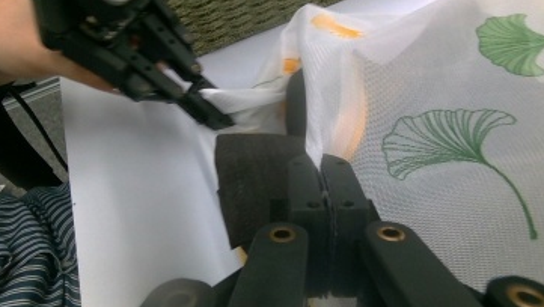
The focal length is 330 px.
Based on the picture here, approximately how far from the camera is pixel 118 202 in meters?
0.285

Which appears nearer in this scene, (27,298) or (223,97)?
(223,97)

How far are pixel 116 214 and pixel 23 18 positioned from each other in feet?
0.505

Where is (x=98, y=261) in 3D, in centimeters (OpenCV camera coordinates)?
(-13.6, 8.5, 26.1)

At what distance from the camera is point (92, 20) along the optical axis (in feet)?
0.659

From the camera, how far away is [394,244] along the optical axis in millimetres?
65

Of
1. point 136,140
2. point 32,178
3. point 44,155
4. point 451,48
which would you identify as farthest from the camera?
point 44,155

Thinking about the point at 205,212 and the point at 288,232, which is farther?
the point at 205,212

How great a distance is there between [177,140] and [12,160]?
38.5 centimetres

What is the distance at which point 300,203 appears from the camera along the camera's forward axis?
0.267 ft

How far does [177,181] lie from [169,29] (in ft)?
0.402

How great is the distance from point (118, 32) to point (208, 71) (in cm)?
14.3

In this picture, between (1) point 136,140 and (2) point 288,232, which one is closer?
(2) point 288,232

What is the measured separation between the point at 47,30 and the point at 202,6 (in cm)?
15.9

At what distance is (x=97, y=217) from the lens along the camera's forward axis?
0.281 metres

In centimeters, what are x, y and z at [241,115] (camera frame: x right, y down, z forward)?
(-2.2, -2.9, 24.9)

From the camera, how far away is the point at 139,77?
0.716ft

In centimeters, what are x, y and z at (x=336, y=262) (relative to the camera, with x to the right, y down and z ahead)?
(1.6, 2.7, 7.9)

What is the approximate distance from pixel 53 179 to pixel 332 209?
66.8cm

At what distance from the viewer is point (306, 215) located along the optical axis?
0.259 feet

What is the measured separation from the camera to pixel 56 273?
1.096 feet

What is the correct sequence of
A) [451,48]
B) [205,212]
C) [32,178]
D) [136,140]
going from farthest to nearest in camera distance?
[32,178] → [136,140] → [205,212] → [451,48]

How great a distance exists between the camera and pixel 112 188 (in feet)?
0.962
